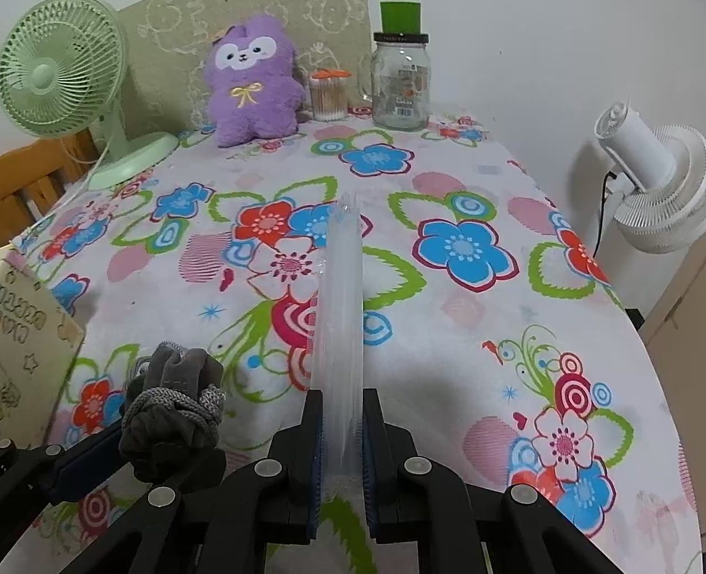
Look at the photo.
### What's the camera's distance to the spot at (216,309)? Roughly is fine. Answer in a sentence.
The depth is 0.22 metres.

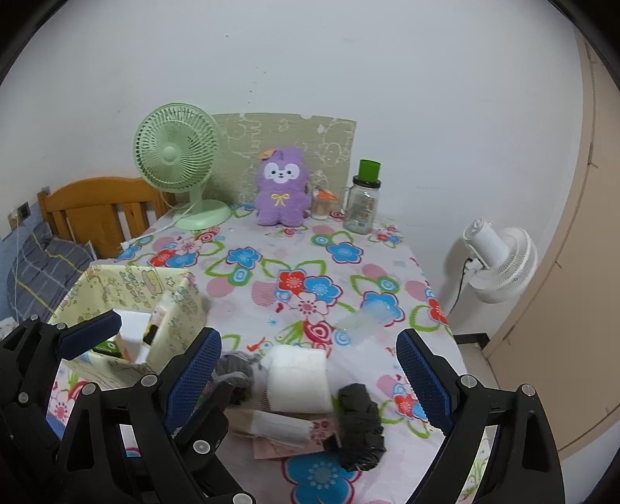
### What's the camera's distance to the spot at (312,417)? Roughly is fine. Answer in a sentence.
The depth is 0.24 metres.

